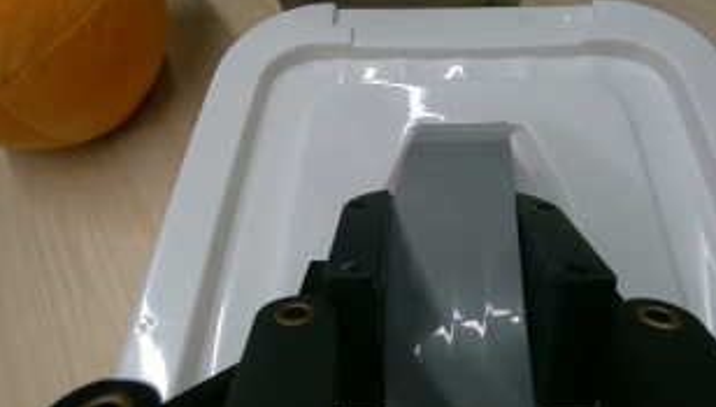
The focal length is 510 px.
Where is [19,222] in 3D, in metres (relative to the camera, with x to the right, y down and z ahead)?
(-0.165, 0.009, 0.260)

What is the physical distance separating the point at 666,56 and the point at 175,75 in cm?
25.3

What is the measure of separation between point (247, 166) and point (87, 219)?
5.75 inches

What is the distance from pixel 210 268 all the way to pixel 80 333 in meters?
0.139

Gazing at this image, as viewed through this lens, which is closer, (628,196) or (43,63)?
(628,196)

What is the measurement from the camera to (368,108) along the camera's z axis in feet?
0.535

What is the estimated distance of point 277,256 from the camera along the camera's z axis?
0.126 meters

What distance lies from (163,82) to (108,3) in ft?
0.249

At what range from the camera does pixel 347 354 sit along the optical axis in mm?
74

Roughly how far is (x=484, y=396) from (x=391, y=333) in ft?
0.054

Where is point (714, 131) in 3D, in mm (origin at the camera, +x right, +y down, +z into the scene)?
(96, -19, 128)

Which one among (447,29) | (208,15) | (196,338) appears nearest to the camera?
(196,338)

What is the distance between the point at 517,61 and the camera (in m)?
0.164

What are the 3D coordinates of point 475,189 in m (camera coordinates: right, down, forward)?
(0.021, -0.003, 0.090)

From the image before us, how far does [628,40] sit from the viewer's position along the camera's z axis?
0.160 metres

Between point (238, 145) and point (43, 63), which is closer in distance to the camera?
point (238, 145)

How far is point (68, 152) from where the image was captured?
0.923ft

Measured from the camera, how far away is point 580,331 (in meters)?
0.069

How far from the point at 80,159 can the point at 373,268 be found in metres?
0.254

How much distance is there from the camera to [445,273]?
81mm

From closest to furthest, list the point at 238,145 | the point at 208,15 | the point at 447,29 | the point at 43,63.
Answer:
the point at 238,145 → the point at 447,29 → the point at 43,63 → the point at 208,15

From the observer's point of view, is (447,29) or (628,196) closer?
(628,196)

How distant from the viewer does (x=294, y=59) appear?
176mm
